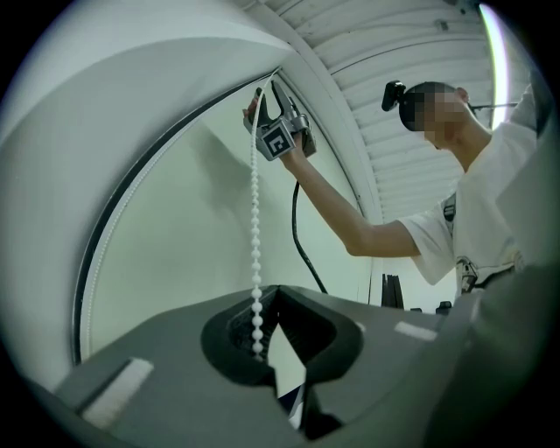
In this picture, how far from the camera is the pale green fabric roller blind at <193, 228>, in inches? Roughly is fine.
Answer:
Close to 8 in.
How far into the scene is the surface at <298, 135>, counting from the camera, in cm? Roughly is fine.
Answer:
The surface at <298, 135> sits about 26 cm away.
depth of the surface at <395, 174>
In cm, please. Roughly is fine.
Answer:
Close to 135 cm.
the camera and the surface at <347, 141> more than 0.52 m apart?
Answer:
yes
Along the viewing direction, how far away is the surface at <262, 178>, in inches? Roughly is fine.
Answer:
That's 13 in.
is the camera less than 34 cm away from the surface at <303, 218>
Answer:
no
